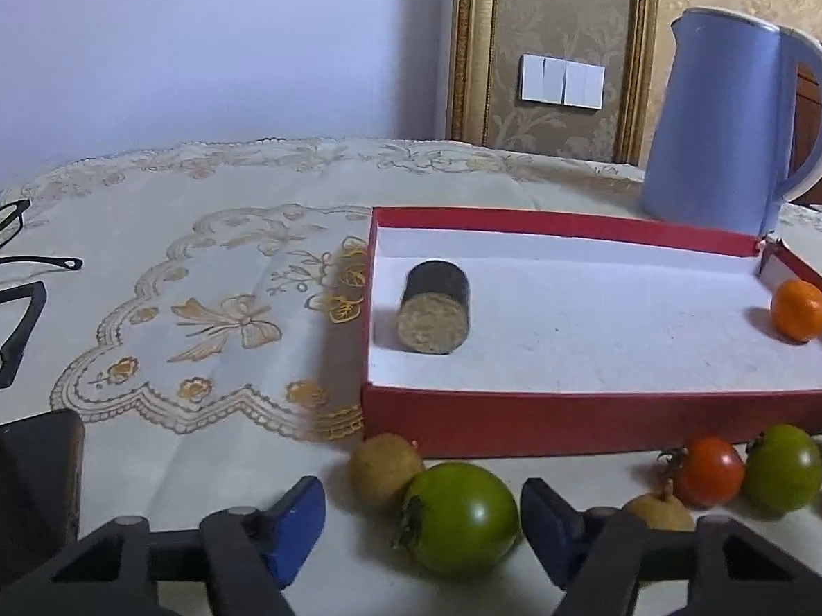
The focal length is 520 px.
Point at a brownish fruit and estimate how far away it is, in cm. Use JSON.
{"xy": [385, 471], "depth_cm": 16.2}
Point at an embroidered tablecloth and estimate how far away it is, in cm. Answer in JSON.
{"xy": [218, 312], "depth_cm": 27.2}
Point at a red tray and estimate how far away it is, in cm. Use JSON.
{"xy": [579, 419], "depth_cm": 18.4}
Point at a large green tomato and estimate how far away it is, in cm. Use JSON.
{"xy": [462, 520], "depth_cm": 14.0}
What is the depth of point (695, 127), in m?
0.403
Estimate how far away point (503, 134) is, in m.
0.905
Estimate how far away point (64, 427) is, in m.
0.177
